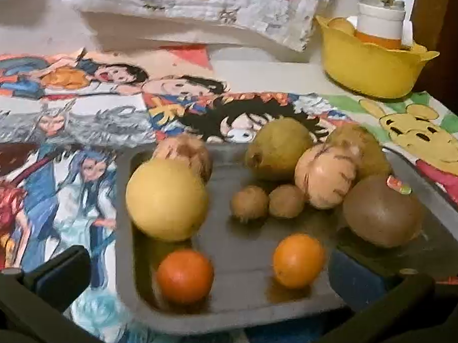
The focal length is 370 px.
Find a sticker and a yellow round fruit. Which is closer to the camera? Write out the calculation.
Sticker: at (399, 184), depth ≈ 26.1 cm
Yellow round fruit: at (167, 200), depth ≈ 23.6 cm
Depths: 23.6 < 26.1
Closer: yellow round fruit
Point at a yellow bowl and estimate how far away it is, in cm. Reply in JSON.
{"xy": [373, 64], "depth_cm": 52.1}
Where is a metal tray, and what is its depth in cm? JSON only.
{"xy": [453, 212], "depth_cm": 29.6}
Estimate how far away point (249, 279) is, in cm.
24.0
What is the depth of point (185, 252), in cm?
21.8
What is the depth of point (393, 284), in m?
0.10
